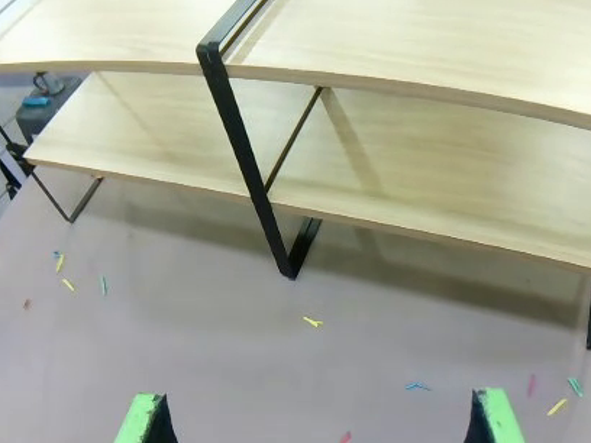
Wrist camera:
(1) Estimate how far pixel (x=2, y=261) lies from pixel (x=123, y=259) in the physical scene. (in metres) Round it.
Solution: 0.26 metres.
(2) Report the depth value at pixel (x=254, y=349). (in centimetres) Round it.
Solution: 64 centimetres.
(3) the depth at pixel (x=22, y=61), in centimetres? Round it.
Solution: 53 centimetres.
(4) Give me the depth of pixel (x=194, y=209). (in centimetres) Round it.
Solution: 79 centimetres.
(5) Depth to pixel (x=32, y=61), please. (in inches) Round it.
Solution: 20 inches.
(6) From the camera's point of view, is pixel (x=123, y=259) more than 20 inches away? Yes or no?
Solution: Yes.
